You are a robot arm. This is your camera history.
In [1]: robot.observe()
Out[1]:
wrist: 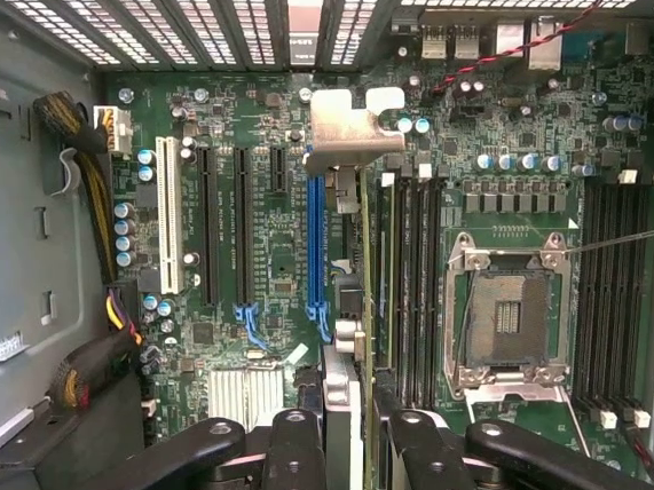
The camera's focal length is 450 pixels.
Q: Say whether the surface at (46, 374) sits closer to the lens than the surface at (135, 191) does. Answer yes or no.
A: yes
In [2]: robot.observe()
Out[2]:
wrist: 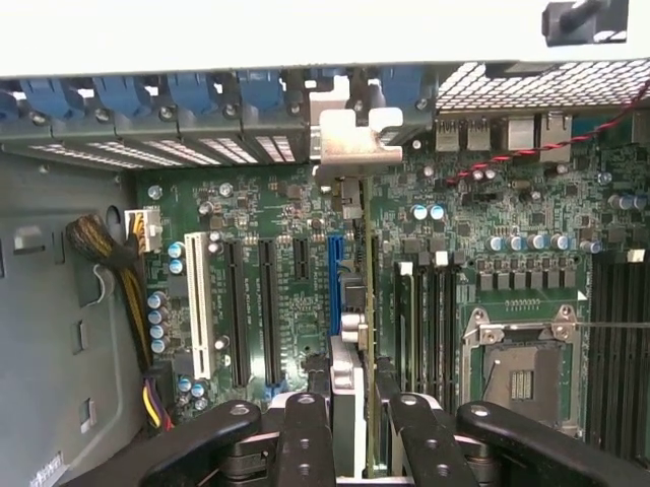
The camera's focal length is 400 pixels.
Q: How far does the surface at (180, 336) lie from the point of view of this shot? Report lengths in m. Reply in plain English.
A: The surface at (180, 336) is at a depth of 0.243 meters.
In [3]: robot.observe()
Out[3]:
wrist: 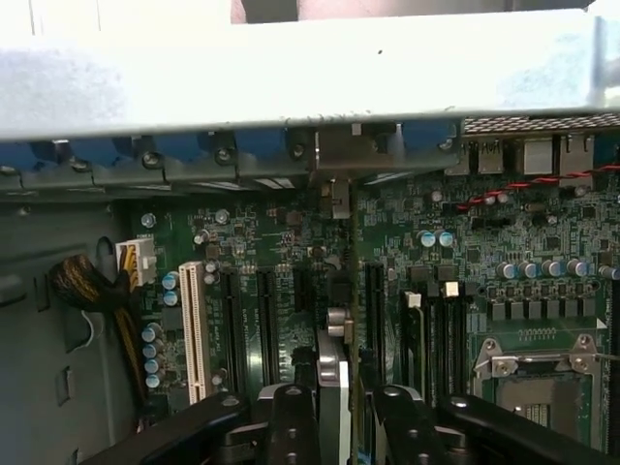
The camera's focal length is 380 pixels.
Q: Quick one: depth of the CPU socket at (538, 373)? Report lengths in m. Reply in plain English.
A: The depth of the CPU socket at (538, 373) is 0.222 meters.
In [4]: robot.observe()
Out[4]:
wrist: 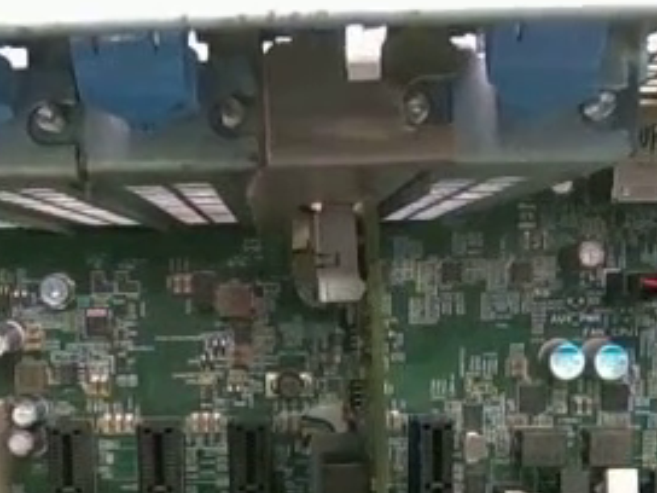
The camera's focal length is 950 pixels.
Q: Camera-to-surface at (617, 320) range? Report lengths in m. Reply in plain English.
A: The camera is separated from the surface at (617, 320) by 0.219 meters.
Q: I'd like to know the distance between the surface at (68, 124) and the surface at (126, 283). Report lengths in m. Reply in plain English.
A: The distance of the surface at (68, 124) from the surface at (126, 283) is about 0.111 meters.
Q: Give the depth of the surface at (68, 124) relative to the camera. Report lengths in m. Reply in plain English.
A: From the viewpoint of this photo, the surface at (68, 124) is 0.107 meters away.
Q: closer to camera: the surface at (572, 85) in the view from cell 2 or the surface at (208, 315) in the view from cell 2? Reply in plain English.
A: Between the surface at (572, 85) in the view from cell 2 and the surface at (208, 315) in the view from cell 2, the one more in the foreground is the surface at (572, 85) in the view from cell 2.
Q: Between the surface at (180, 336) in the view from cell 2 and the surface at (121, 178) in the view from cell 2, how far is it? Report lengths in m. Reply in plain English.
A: A straight line from the surface at (121, 178) in the view from cell 2 to the surface at (180, 336) in the view from cell 2 would be 0.099 meters long.
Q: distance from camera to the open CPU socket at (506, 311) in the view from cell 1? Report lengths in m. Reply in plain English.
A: In camera coordinates, the open CPU socket at (506, 311) in the view from cell 1 has a depth of 0.272 meters.
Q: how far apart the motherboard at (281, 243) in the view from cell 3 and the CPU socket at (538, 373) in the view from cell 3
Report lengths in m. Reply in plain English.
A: The 3D distance between the motherboard at (281, 243) in the view from cell 3 and the CPU socket at (538, 373) in the view from cell 3 comes to 0.169 meters.
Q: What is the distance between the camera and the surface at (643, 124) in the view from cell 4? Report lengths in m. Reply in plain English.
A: Relative to the camera, the surface at (643, 124) in the view from cell 4 sits at a depth of 0.201 meters.
